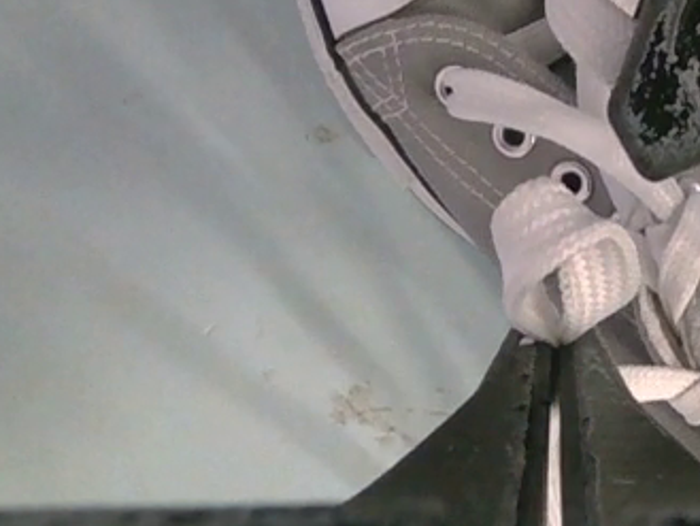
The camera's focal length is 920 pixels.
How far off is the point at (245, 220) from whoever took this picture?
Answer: Approximately 0.253 meters.
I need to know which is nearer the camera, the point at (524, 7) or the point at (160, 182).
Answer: The point at (524, 7).
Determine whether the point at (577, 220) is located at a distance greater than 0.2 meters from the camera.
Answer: No.
